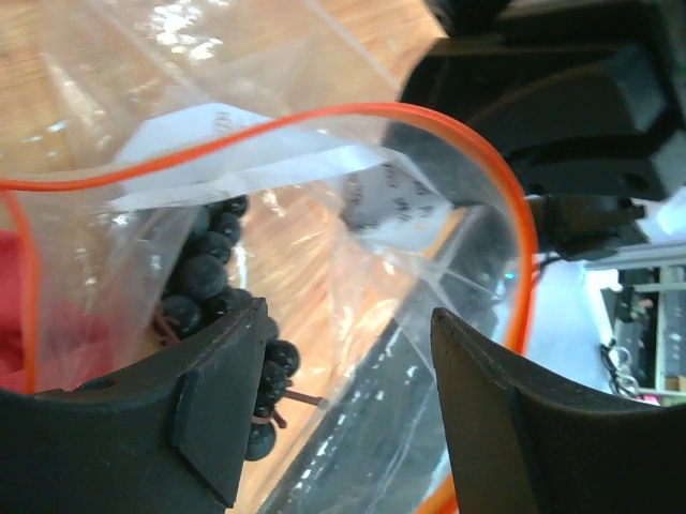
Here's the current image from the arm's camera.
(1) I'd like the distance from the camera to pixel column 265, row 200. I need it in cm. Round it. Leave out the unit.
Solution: 25
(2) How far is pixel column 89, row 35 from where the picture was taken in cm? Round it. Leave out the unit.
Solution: 19
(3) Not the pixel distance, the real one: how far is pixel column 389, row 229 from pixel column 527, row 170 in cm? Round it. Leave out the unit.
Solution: 6
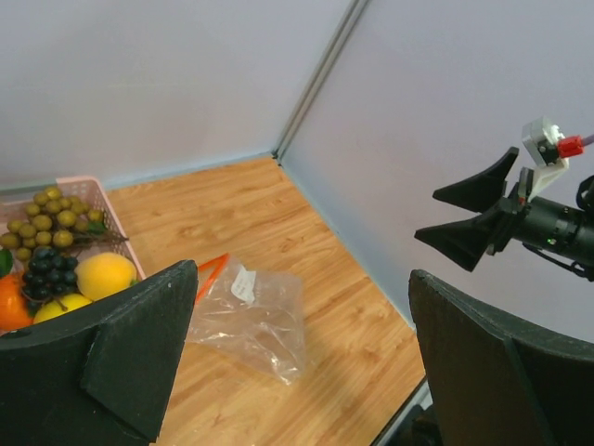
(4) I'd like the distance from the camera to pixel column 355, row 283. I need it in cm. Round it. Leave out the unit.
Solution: 91
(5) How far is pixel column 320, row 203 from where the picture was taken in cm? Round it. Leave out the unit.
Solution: 108
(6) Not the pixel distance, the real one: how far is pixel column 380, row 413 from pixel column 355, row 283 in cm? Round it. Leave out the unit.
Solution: 30
